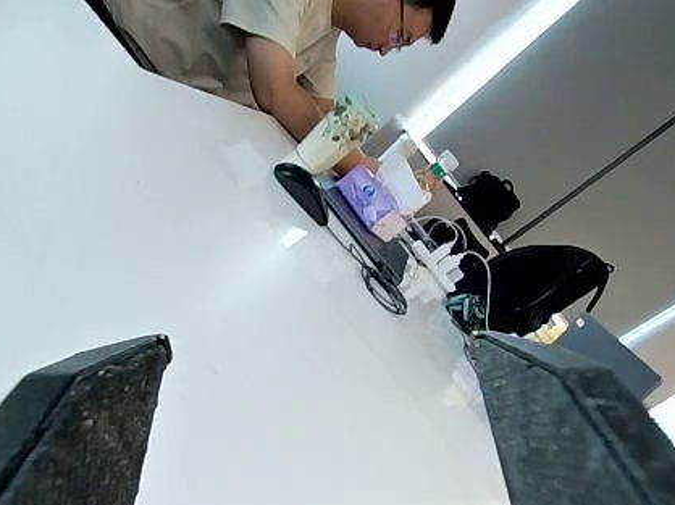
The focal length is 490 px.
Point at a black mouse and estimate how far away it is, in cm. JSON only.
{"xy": [294, 178], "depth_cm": 69.8}
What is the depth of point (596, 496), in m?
0.06
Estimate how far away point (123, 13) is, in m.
0.98
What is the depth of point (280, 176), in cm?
69.4
